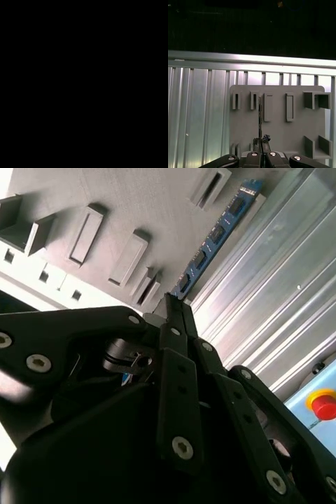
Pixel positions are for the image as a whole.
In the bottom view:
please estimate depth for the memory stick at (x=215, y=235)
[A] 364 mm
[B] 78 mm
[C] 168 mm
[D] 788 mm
[C]
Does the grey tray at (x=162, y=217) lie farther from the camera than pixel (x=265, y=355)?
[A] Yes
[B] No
[B]
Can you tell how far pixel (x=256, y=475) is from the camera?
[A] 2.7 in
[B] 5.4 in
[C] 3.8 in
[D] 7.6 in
[A]
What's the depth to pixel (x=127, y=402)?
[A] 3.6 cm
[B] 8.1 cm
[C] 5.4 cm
[B]
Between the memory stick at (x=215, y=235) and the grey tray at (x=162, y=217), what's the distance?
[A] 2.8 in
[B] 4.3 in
[B]
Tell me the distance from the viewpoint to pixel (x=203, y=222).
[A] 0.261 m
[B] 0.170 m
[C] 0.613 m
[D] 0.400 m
[A]
